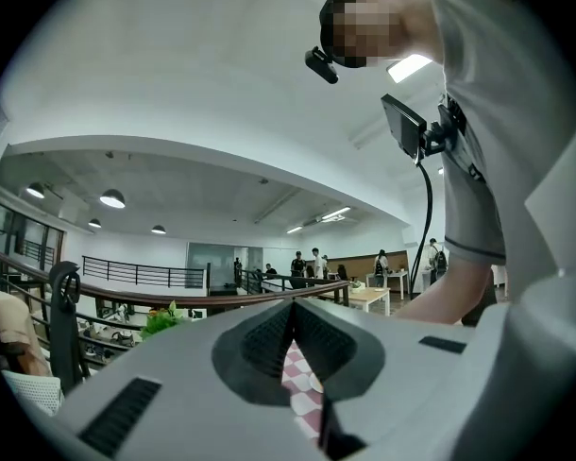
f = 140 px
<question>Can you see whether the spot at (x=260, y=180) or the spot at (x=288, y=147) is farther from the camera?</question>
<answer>the spot at (x=260, y=180)</answer>
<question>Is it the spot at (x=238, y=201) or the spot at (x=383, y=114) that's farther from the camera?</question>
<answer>the spot at (x=238, y=201)</answer>
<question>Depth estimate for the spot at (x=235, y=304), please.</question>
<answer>about 0.93 metres</answer>
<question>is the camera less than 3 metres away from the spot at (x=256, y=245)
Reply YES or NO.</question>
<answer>NO</answer>
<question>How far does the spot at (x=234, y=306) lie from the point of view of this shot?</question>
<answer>about 0.93 metres</answer>
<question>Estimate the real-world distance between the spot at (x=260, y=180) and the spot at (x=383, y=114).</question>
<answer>about 2.75 metres</answer>
